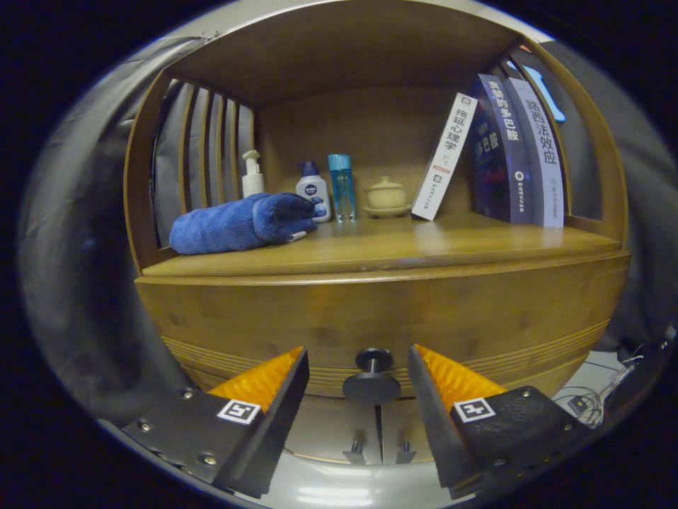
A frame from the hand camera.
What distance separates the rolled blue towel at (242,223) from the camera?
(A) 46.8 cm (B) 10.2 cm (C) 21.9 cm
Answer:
C
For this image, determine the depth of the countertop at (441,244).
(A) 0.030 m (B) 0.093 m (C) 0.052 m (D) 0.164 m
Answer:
D
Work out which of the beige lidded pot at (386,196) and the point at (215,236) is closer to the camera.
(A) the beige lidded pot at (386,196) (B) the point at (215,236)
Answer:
B
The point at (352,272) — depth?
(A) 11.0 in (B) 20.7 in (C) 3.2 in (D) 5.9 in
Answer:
D
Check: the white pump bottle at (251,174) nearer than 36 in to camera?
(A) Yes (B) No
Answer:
A
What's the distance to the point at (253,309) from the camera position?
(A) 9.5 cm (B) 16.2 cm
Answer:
B
